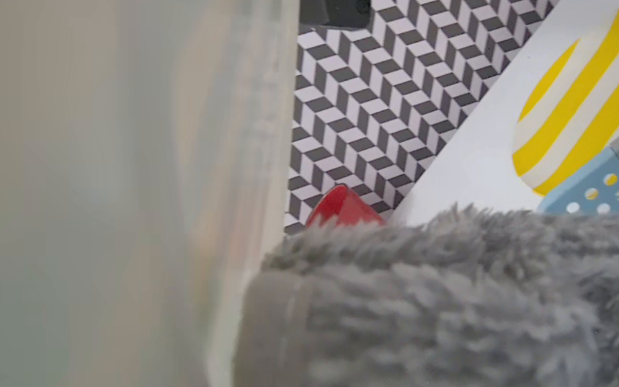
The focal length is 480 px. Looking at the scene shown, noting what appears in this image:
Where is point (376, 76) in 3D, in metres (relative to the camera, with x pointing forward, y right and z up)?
(0.672, 0.099, 0.153)

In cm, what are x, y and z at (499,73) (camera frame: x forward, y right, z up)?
(69.3, 28.7, 16.7)

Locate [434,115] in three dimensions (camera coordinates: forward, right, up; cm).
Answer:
(70.1, 19.0, 10.7)

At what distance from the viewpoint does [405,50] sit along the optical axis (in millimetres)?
667

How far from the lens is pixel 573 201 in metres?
0.322

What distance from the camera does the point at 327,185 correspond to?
71.4 centimetres

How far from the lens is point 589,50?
1.657 ft

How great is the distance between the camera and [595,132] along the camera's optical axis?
0.427 meters

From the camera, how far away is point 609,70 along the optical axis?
45.7cm

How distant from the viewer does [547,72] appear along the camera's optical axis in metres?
0.545

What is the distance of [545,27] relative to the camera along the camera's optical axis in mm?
606

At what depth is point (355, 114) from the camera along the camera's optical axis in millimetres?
685
